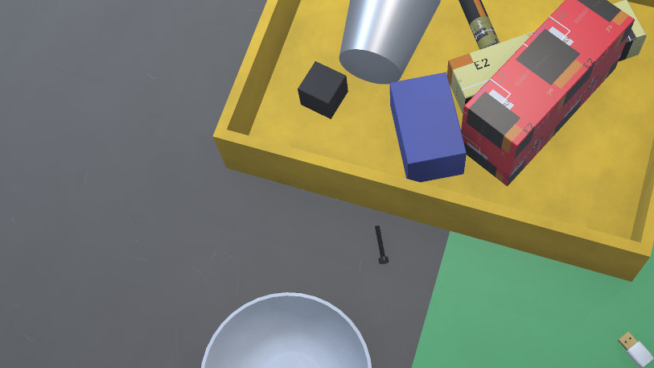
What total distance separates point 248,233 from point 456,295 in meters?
0.21

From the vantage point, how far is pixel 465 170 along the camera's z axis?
962mm

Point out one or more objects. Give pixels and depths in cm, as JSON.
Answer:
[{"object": "block", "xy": [427, 128], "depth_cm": 92.5}, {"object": "battery", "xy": [477, 18], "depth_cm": 100.0}, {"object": "cup", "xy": [386, 26], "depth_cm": 93.7}, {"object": "bolt", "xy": [383, 257], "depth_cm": 92.9}]

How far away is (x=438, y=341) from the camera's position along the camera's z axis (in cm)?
90.5

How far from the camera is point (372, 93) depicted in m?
1.00

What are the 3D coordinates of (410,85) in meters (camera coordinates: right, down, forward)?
(0.079, -0.093, 0.943)

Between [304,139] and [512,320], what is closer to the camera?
[512,320]

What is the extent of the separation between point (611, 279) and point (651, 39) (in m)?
0.26

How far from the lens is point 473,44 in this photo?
39.86 inches

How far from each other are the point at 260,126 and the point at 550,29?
29.7 cm

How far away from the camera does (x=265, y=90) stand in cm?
100.7

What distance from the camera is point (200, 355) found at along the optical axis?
91.7 cm

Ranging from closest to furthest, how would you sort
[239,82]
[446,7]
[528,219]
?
[528,219] → [239,82] → [446,7]

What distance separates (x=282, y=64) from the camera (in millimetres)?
1021

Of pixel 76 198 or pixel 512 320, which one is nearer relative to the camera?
pixel 512 320

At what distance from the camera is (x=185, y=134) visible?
3.292 ft

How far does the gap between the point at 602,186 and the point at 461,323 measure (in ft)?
0.62

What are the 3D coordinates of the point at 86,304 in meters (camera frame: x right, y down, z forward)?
(-0.228, 0.115, 0.944)
